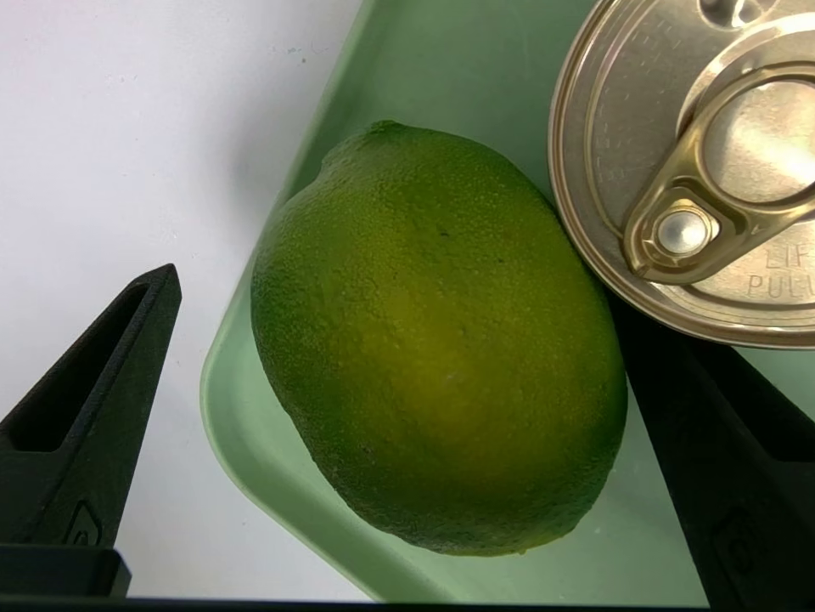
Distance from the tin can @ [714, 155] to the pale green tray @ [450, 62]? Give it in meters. 0.063
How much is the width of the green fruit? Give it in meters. 0.051
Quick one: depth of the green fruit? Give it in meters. 0.075
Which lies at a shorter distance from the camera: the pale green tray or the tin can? tin can
